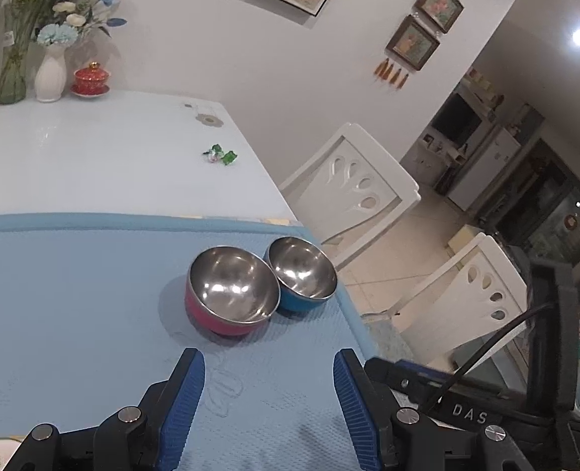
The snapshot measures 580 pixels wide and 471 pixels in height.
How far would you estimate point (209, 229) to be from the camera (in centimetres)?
49.9

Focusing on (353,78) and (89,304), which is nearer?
(89,304)

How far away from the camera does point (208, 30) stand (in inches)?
30.08

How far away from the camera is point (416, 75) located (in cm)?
123.3

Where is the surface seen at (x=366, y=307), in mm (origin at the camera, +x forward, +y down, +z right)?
(1833, 436, 475)

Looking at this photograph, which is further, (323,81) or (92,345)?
(323,81)

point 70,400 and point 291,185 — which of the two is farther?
point 291,185

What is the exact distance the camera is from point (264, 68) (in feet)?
3.12

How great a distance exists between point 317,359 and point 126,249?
1.037ft

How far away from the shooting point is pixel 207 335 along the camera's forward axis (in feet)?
1.20

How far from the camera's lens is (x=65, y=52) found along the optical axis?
0.54 metres

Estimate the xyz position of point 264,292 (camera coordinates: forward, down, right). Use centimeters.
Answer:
(39.8, 7.4, -3.4)

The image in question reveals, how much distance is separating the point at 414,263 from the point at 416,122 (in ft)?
4.79

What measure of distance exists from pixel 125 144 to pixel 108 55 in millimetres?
380

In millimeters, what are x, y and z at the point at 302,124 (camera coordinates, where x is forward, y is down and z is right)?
(1204, -451, 57)

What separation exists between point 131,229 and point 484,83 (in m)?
4.78

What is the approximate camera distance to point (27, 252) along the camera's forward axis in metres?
0.30

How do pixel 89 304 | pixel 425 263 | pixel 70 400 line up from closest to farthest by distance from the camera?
pixel 70 400
pixel 89 304
pixel 425 263

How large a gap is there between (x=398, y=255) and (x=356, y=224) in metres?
1.84

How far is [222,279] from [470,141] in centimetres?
517.2

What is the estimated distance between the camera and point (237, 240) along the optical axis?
1.683 feet

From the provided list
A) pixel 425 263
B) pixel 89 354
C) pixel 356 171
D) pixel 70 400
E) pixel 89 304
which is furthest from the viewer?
pixel 425 263

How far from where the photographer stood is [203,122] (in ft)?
2.67
